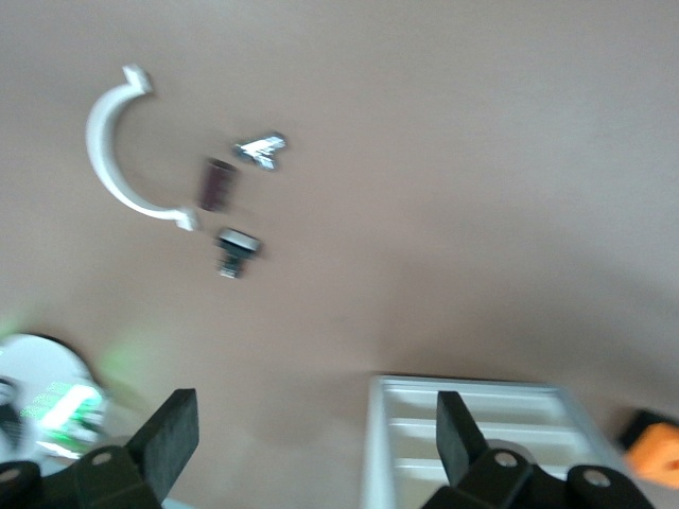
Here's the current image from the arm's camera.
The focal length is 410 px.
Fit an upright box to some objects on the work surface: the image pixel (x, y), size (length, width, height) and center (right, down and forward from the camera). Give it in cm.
white curved plastic part: [104, 115], [20.0, 10.8, 2.2], [-25.8, -12.0, 51.9] cm
shiny silver metal part: [260, 151], [5.7, 4.5, 1.8], [-9.7, -13.4, 50.4] cm
black metal connector: [239, 246], [6.5, 5.1, 3.0], [-14.0, 0.1, 55.4] cm

